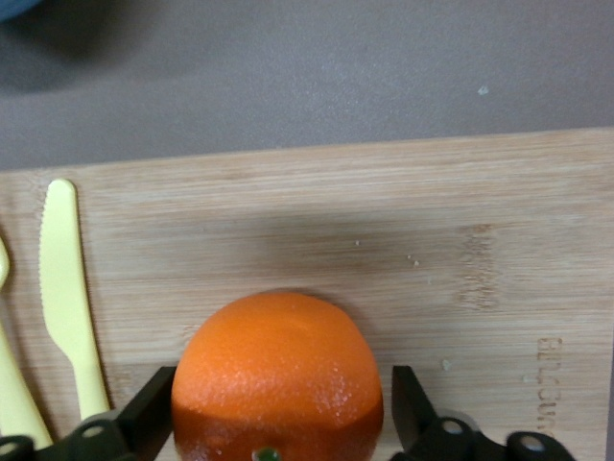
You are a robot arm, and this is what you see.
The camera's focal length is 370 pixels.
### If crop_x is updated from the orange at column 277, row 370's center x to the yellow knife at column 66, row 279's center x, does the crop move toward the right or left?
left

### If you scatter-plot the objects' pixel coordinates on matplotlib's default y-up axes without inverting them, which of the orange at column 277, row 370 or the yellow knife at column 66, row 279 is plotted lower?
the yellow knife

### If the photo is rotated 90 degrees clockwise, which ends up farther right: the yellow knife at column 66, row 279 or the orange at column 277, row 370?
the yellow knife

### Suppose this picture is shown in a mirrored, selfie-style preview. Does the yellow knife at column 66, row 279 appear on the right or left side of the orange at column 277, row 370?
right

